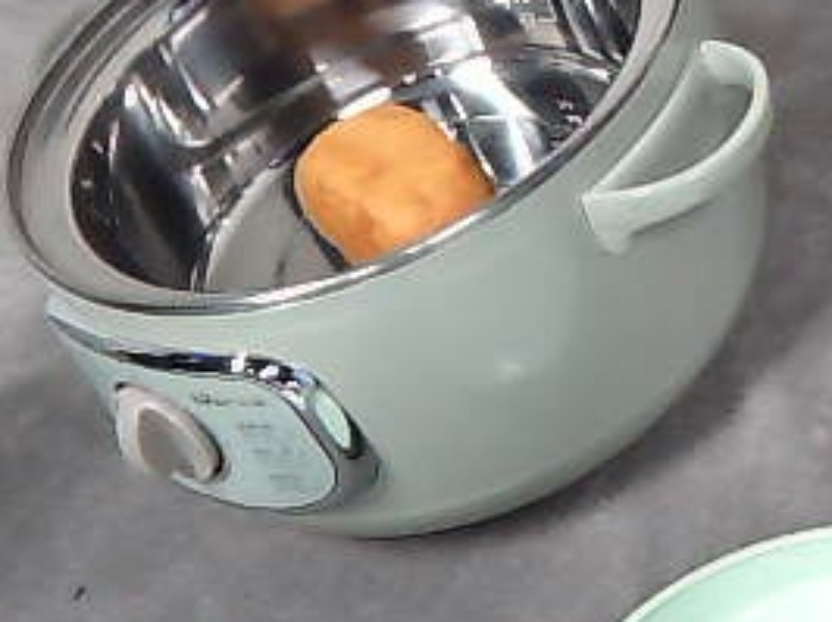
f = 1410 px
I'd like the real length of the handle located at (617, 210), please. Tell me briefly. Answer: End to end, the handle located at (617, 210) spans about 7.2 centimeters.
